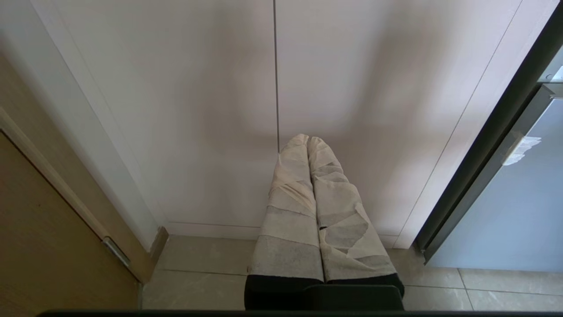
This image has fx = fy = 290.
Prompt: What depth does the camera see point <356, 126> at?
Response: 0.748 m

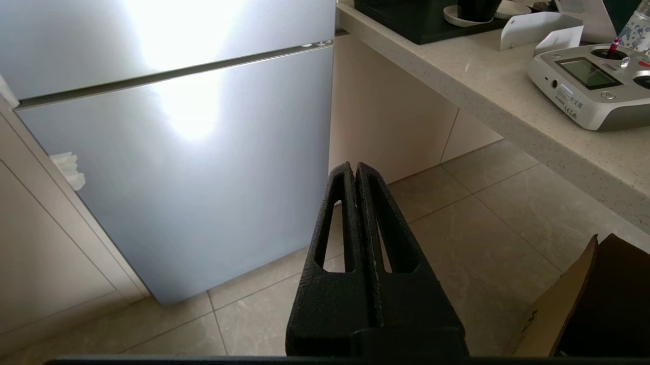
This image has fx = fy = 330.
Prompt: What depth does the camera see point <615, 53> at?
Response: 0.490 m

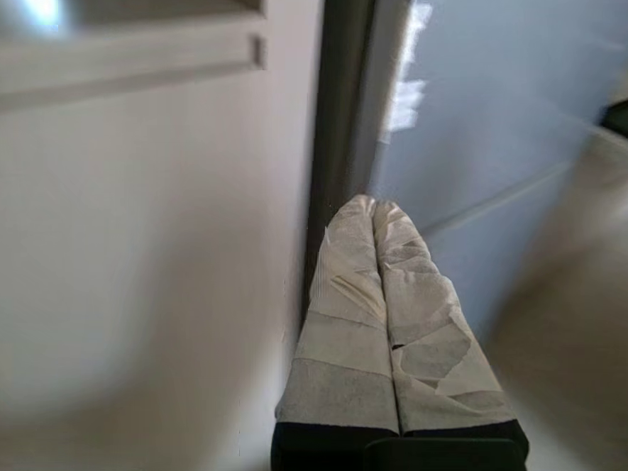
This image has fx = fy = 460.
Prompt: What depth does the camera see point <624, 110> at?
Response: 0.991 m

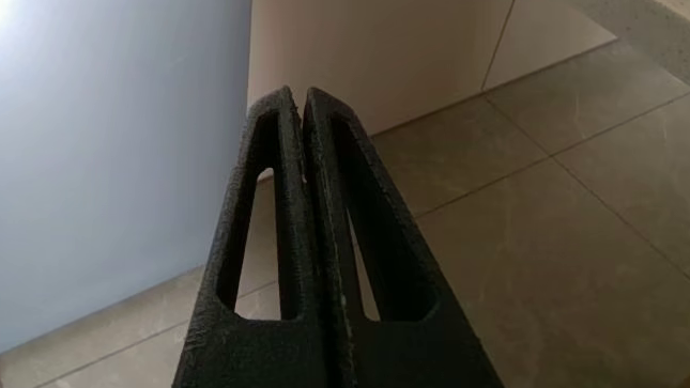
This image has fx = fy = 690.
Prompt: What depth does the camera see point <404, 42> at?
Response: 1.250 m

